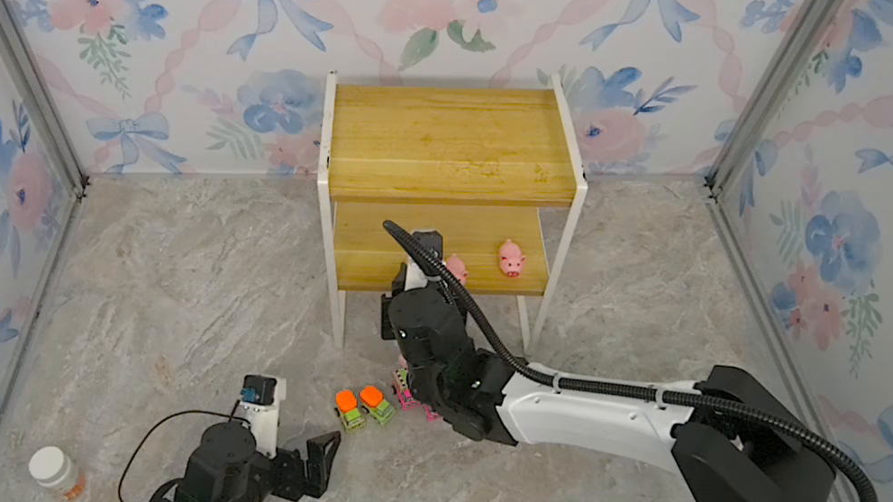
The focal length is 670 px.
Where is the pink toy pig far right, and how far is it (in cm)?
(512, 256), 88.2 cm
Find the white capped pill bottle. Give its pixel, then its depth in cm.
(51, 466), 81.9 cm
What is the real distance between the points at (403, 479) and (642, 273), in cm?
52.8
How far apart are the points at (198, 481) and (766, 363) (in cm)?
84.5
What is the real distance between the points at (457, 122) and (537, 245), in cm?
21.7
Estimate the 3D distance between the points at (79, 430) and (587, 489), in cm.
69.1
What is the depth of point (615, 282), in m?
1.084
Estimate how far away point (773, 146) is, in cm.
111.3
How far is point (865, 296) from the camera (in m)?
0.907
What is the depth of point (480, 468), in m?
0.897
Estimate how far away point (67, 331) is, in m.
1.028
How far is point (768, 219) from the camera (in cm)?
111.8
